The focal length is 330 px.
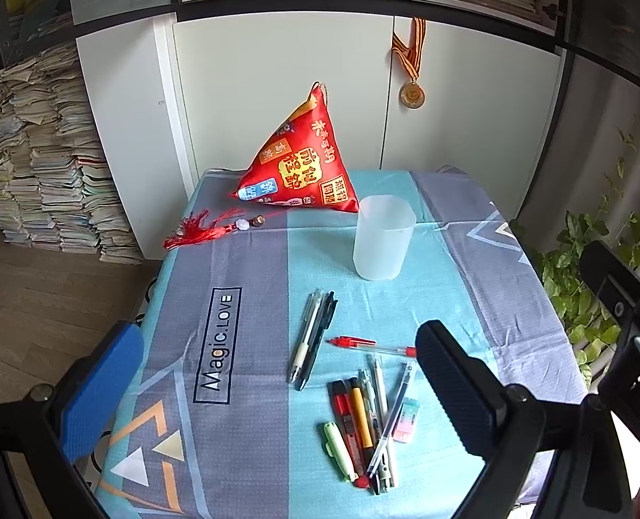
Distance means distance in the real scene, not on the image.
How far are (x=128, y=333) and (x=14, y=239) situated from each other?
5.720 feet

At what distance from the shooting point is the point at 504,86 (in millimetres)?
690

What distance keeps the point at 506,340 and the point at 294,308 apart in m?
0.286

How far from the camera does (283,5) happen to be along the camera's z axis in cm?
57.0

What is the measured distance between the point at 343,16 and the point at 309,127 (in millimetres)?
370

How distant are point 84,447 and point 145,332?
1.119 ft

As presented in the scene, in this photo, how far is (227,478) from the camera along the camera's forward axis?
0.256 metres

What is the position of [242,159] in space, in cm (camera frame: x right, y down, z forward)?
(-21.1, -27.5, 84.7)

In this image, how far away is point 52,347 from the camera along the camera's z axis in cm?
82.2

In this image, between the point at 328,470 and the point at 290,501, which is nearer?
the point at 290,501

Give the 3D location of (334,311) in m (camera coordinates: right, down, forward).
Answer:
(0.019, 0.066, 0.410)

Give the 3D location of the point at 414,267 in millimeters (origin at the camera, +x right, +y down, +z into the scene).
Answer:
(138, 14, 465)

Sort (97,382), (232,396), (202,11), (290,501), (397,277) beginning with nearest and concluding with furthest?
(97,382), (290,501), (232,396), (397,277), (202,11)

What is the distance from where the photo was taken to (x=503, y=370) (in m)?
0.345

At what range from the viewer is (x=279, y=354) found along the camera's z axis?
0.362m

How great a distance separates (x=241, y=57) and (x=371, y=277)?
0.590 meters

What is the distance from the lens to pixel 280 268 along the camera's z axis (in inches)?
17.94

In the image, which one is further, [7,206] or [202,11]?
[7,206]

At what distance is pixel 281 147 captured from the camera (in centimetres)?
46.4

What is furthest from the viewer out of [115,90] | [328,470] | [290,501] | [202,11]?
[115,90]

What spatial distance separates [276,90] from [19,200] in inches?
47.30

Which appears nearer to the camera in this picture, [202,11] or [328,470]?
[328,470]

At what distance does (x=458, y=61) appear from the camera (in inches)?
25.71
